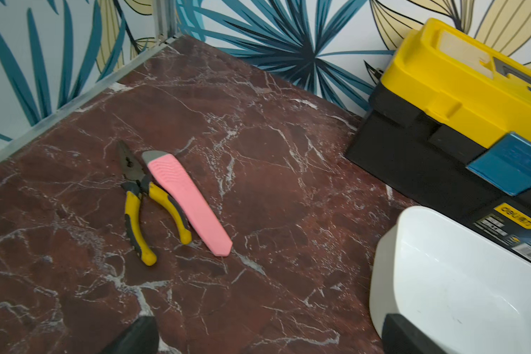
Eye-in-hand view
Looking at the gripper, is the pliers off to its left or its right?
=> left
remaining end effector advance to the pliers?
=> about 19 centimetres
